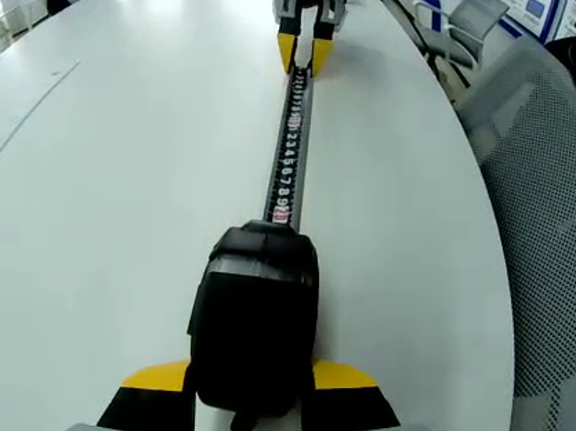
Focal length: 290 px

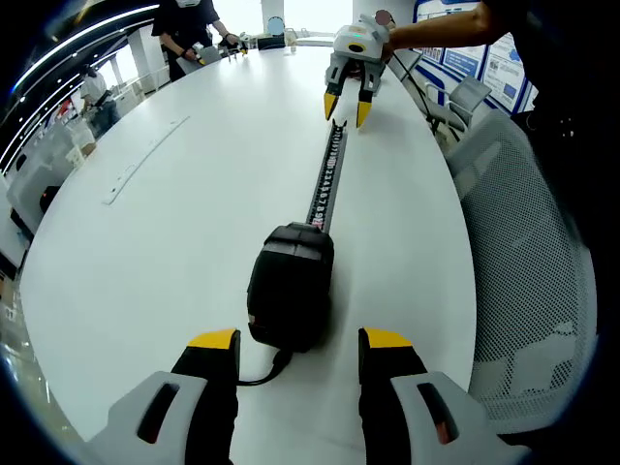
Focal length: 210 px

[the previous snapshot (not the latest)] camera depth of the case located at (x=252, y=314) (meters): 0.088
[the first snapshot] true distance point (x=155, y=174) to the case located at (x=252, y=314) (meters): 0.184
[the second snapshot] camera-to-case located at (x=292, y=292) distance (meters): 0.101
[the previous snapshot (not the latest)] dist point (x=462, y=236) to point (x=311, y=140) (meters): 0.161
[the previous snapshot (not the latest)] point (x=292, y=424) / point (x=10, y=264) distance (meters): 0.258
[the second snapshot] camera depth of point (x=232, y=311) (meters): 0.173
